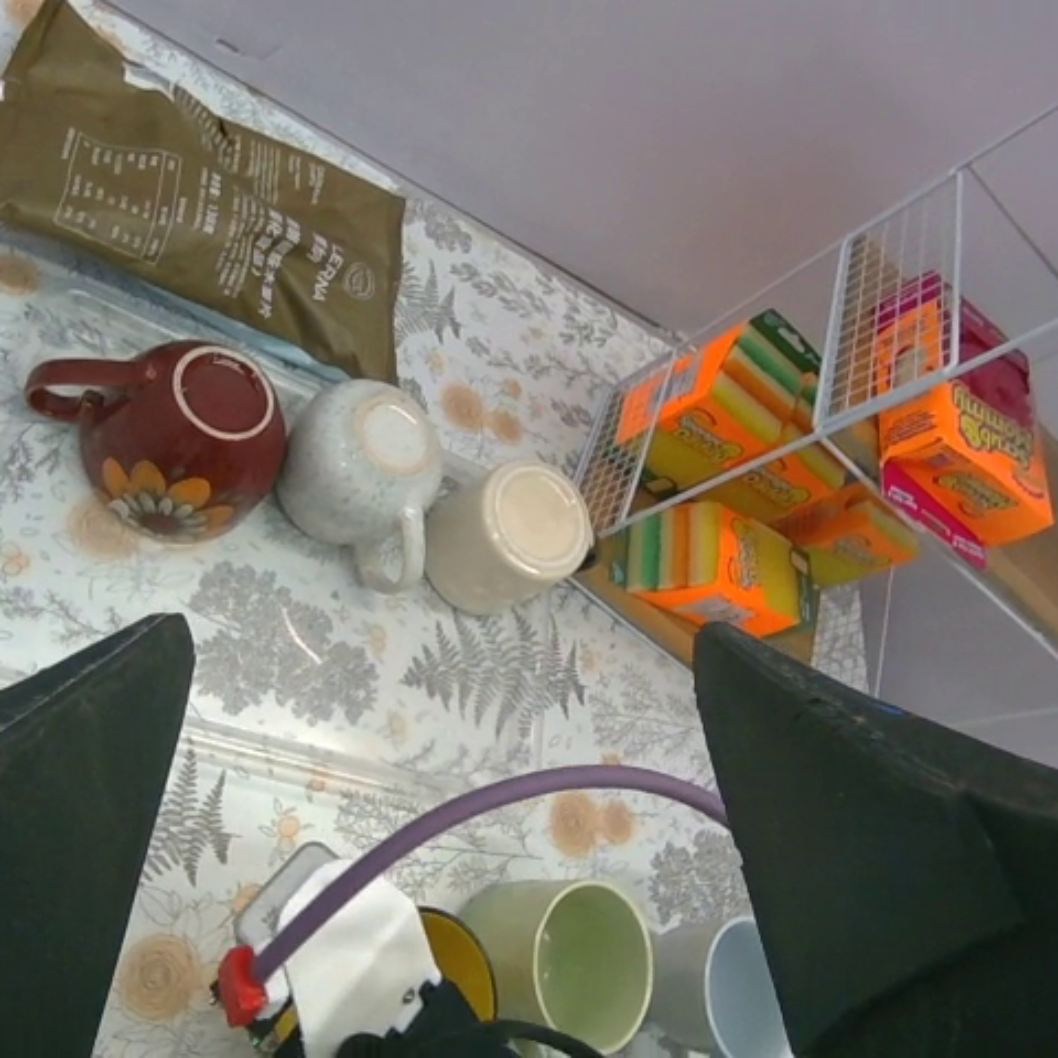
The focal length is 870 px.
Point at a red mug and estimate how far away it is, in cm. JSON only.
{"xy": [177, 428], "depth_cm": 44.3}
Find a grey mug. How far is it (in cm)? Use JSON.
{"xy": [719, 992], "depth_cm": 53.3}
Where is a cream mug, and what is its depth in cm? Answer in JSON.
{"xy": [510, 536], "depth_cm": 53.3}
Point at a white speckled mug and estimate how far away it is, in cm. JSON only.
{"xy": [360, 459], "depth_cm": 49.0}
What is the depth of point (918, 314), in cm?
50.8
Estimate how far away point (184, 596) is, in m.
0.50
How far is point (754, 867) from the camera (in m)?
0.12
